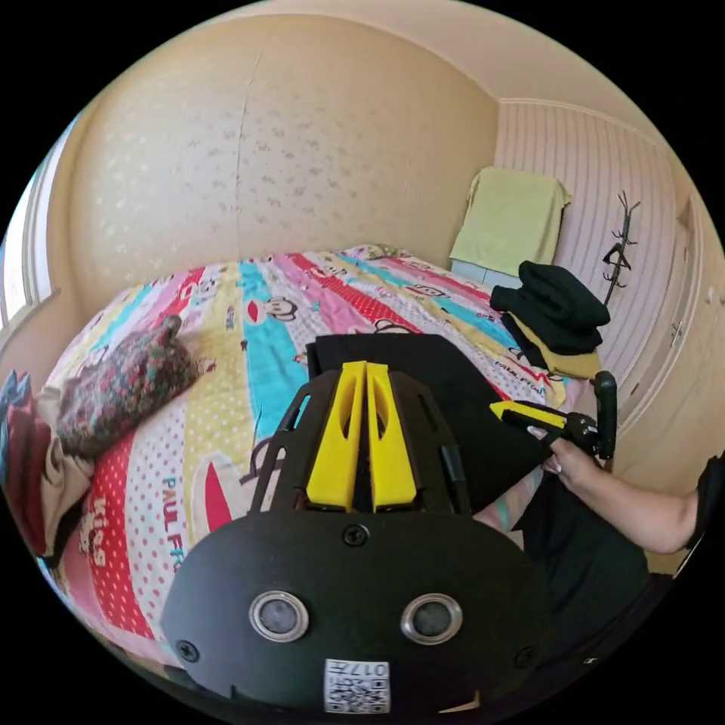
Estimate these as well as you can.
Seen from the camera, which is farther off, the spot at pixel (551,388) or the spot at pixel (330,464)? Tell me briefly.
Farther: the spot at pixel (551,388)

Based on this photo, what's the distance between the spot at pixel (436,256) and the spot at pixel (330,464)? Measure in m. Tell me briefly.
About 2.35m, straight-line.

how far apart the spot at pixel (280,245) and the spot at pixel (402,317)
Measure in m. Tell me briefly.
Approximately 1.17m.

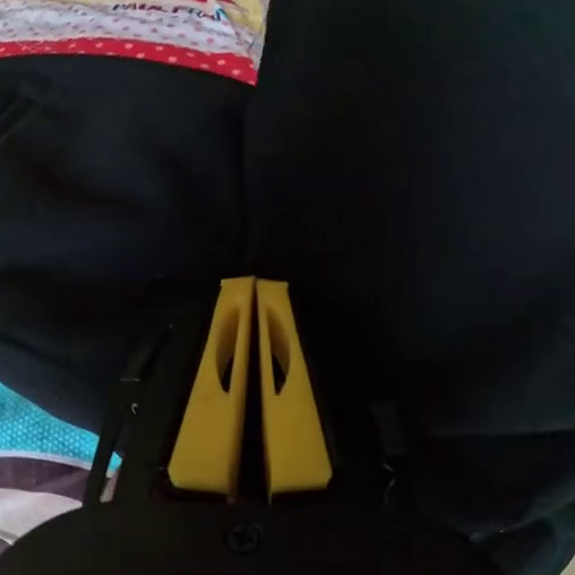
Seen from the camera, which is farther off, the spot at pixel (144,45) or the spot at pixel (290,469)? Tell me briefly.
Farther: the spot at pixel (144,45)

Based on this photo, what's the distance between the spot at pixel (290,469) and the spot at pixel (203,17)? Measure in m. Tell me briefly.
About 0.44m, straight-line.

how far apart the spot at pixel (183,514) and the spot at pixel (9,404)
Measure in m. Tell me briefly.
Approximately 0.16m.

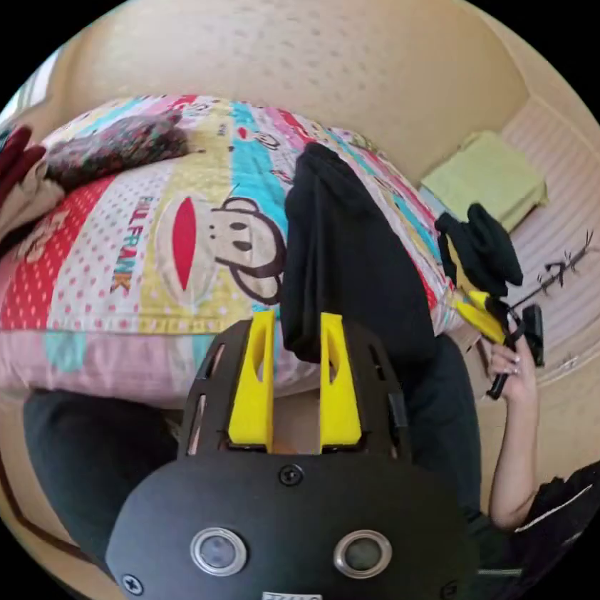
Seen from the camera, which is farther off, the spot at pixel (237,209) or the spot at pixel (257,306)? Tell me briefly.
Farther: the spot at pixel (237,209)

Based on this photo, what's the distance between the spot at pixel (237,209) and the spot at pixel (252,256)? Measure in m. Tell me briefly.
About 0.11m, straight-line.

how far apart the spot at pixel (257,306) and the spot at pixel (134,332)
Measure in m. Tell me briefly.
Approximately 0.13m.

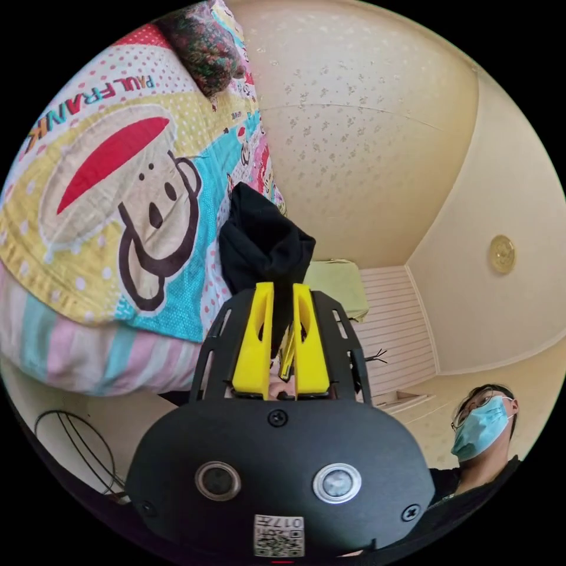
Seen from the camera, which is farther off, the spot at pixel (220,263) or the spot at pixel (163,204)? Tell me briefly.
Farther: the spot at pixel (220,263)

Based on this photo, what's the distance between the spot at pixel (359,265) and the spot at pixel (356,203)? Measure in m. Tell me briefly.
About 1.33m, straight-line.

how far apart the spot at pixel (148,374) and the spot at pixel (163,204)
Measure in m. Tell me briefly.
Approximately 0.17m.

